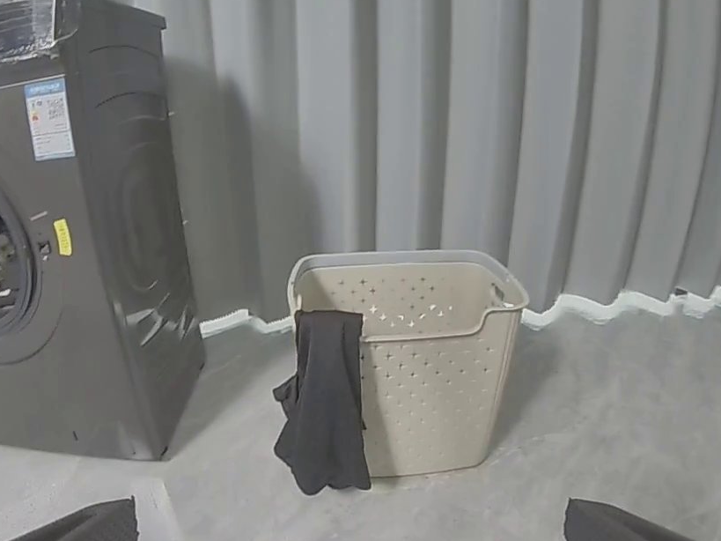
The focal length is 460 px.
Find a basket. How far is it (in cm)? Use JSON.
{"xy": [442, 315], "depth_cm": 92.5}
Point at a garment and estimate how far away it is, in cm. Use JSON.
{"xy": [319, 442], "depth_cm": 65.5}
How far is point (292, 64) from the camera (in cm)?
109.1
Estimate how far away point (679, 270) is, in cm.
129.8
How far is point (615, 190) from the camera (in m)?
1.191
